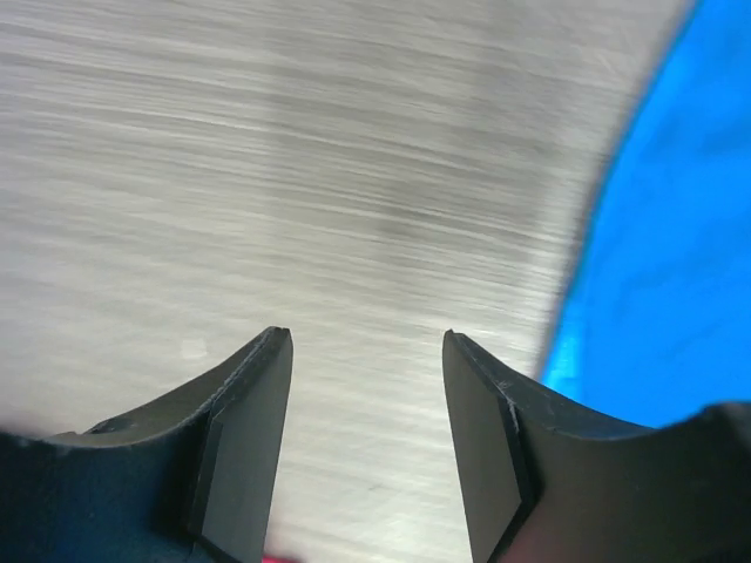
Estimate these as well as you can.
the bright blue shiny cloth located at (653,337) side relative to gripper (left/right) - right
